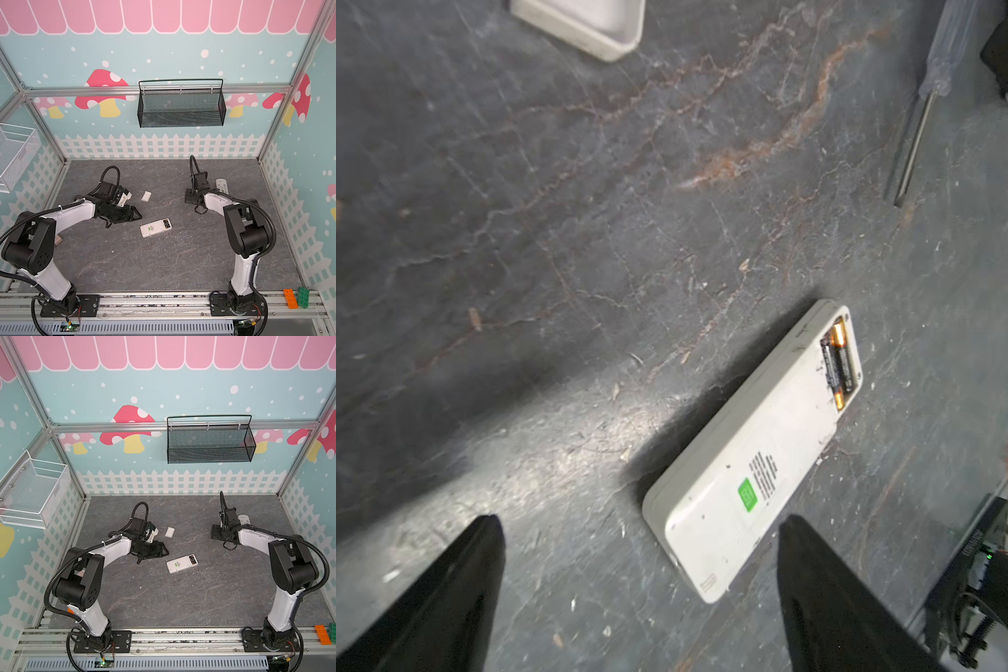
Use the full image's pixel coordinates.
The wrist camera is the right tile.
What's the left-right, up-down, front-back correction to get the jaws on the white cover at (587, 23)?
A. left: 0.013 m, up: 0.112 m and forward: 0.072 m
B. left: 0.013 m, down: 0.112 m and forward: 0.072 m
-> A
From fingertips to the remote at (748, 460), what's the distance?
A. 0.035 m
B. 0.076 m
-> B
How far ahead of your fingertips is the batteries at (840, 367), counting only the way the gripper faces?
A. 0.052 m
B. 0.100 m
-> B
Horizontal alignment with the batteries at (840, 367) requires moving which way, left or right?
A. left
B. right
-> B
